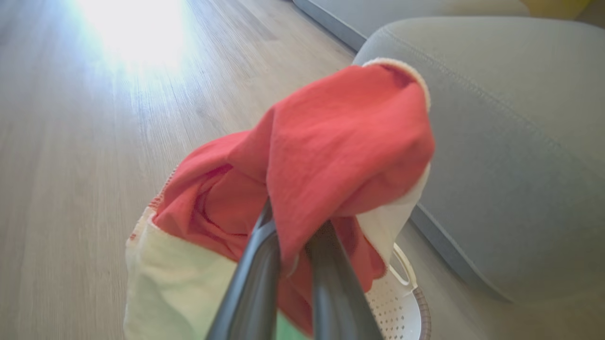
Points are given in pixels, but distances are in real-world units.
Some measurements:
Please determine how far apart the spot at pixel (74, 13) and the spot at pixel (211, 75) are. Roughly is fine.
89 centimetres

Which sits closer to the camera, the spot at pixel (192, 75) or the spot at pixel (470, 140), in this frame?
The spot at pixel (470, 140)

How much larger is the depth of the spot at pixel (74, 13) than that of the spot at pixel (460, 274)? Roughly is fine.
60 centimetres

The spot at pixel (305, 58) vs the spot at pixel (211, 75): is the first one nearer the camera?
No

